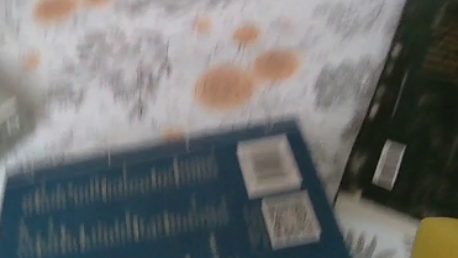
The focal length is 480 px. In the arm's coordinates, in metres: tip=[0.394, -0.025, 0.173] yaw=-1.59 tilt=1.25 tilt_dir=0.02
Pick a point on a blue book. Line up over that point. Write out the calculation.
Blue book: pixel (177, 247)
Spot straight below the gripper: below the picture
Error right in the picture ~ -0.018 m
Error up in the picture ~ 0.071 m
Picture right, in the arm's axes = (cos(yaw), sin(yaw)) = (cos(-1.59), sin(-1.59)) = (-0.019, -1.000)
Picture up, in the arm's axes = (-sin(yaw), cos(yaw)) = (1.000, -0.019)
Move = error right * picture right + error up * picture up = -0.018 * (-0.019, -1.000) + 0.071 * (1.000, -0.019) = (0.071, 0.017) m
New position = tip + move = (0.394, -0.025) + (0.071, 0.017) = (0.465, -0.008) m
Length of the move = sqrt(0.071**2 + 0.017**2) = 0.073 m
Lined up to begin with (within 0.02 m)? 0.073 >= 0.02, so no
